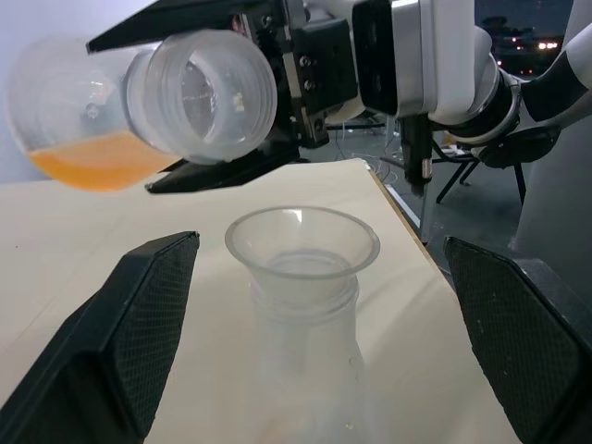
Operator: What is the depth value of the larger flask located at <139, 110>?
A. 13 centimetres
B. 3 centimetres
C. 2 centimetres
D. 6 centimetres
Robot: A
Operator: Which one is less deep in the scene, pixel <11, 334> or pixel <167, 189>?
A. pixel <11, 334>
B. pixel <167, 189>
Robot: B
Operator: Estimate the camera's range to pixel <245, 112>.
A. 9 centimetres
B. 13 centimetres
Robot: B
Operator: Pixel <334, 18> — depth?
A. 8 centimetres
B. 33 centimetres
C. 13 centimetres
D. 21 centimetres
Robot: C
